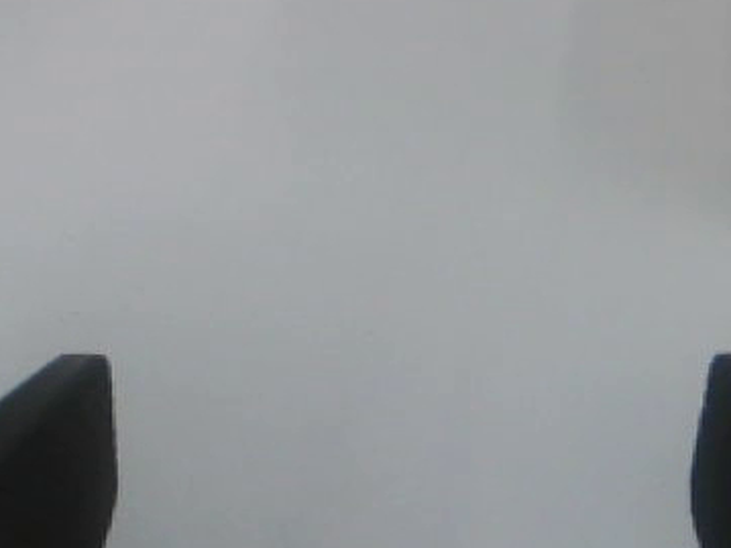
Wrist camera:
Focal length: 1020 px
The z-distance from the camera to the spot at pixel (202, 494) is 0.378 meters.
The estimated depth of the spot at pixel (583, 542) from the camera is 0.365 meters.
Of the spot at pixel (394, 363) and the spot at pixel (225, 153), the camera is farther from the spot at pixel (225, 153).
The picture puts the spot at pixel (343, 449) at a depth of 0.387 meters.
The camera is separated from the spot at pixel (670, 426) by 0.390 meters.
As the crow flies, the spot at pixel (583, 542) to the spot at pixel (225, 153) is 0.231 meters.
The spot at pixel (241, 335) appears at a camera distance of 0.415 meters.
